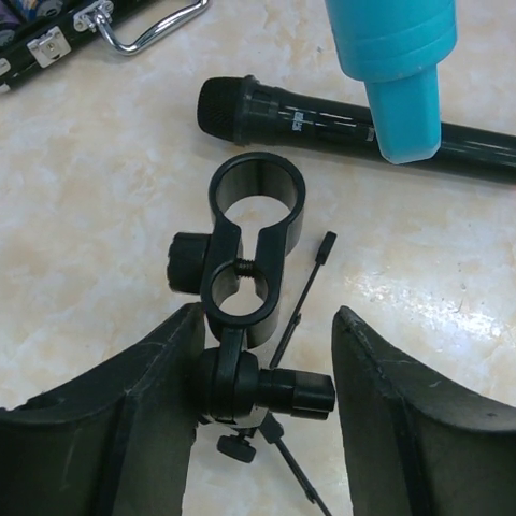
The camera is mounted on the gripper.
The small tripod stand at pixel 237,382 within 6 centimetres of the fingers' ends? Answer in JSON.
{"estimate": true}
